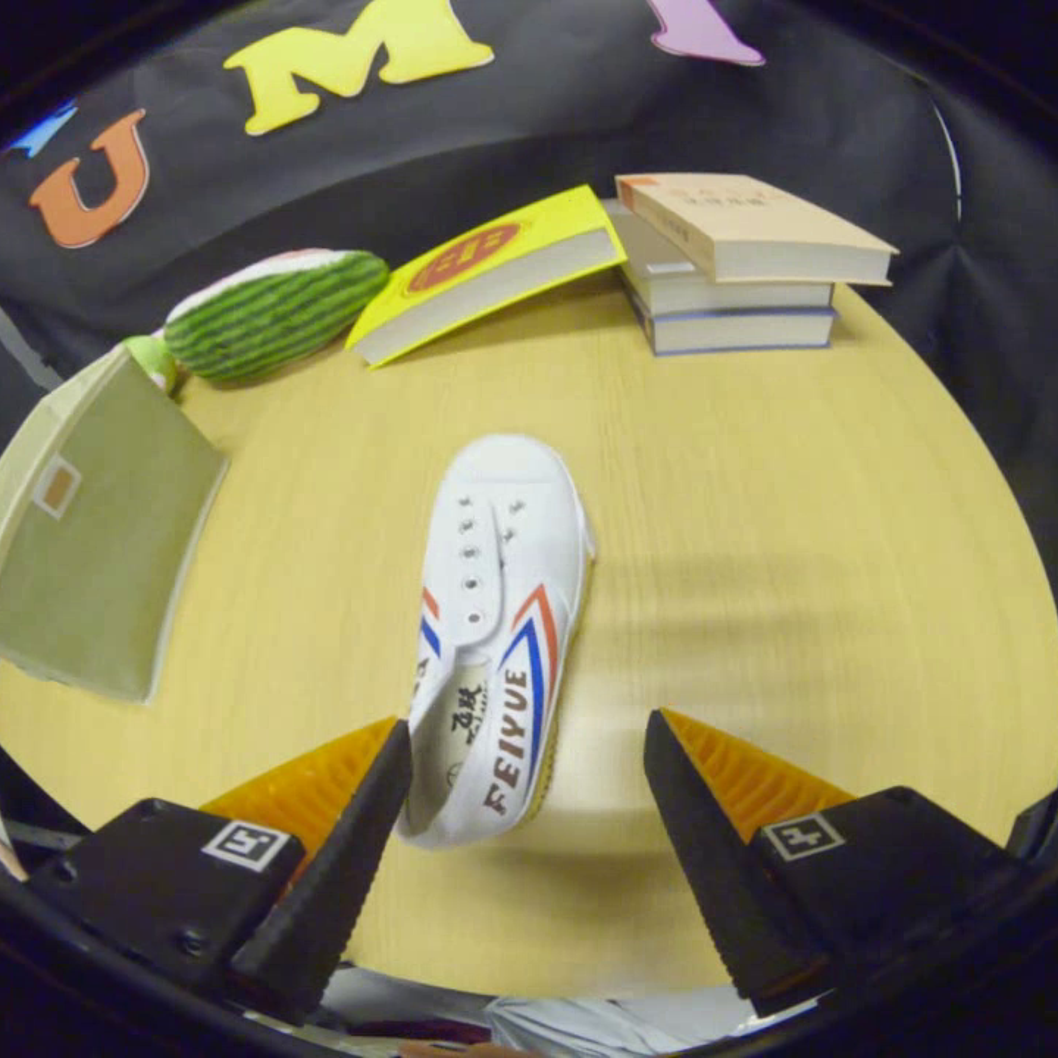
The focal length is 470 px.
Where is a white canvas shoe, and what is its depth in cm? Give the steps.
Location: (507, 538)
Opposite edges: (419, 634), (566, 653)
Apparent span = √((566 - 419)² + (653 - 634)²) = 148 px
Physical span ≈ 6.4 cm
Depth = focal length × physical span / apparent span = 470 × 6.4 / 148 = 20.3 cm
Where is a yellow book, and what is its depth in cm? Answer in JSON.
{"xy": [545, 244], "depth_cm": 29.1}
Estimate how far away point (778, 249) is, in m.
0.22
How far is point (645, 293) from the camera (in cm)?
29.9
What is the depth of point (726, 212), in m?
0.25
